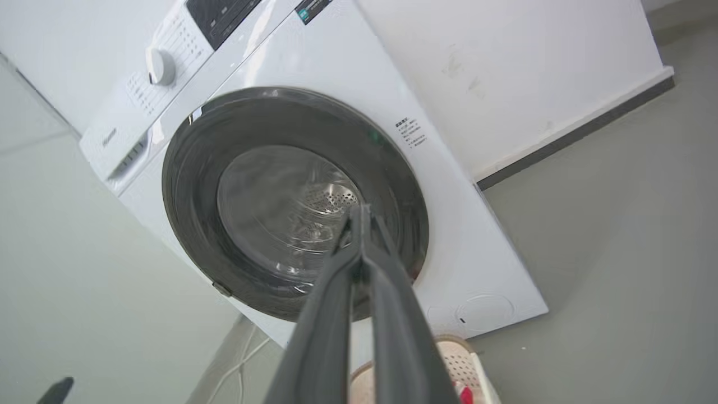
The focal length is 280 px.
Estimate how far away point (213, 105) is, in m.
0.404
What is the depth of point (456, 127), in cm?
96.4
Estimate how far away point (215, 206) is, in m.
0.540
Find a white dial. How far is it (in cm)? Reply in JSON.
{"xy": [160, 63], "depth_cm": 41.7}
